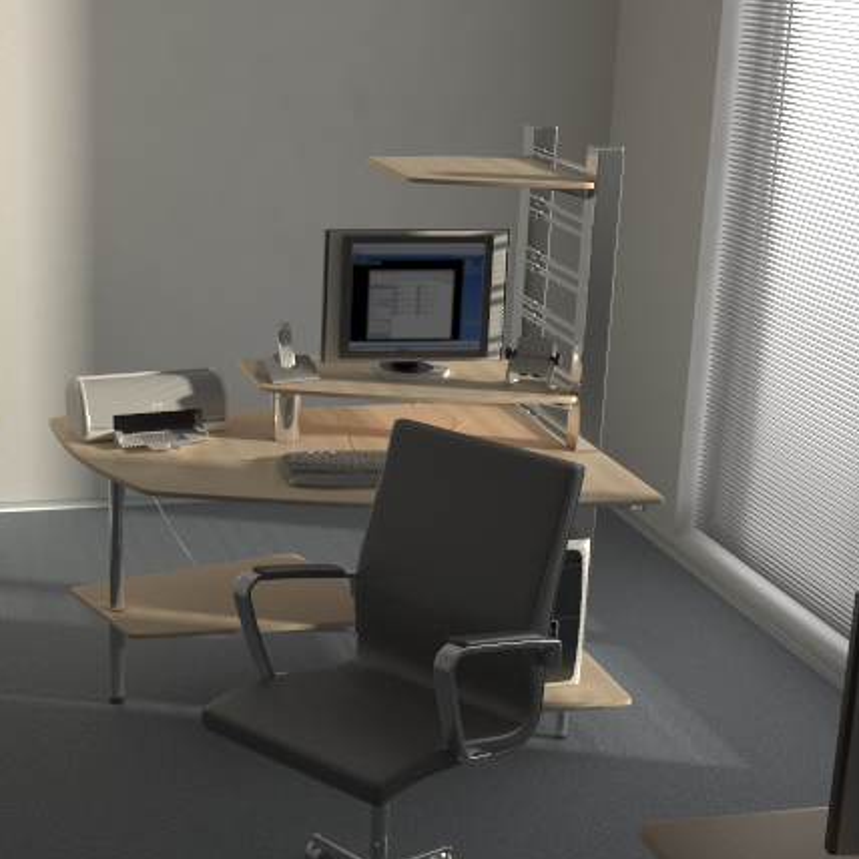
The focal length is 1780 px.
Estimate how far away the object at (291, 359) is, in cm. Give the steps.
Edges: (256, 375), (319, 376)
Actual span ≈ 17.5 cm
Span in pixels = √((319 - 256)² + (376 - 375)²) = 63 px
Depth = focal length · actual span / span in pixels = 1780 · 17.5 / 63 = 494.4 cm
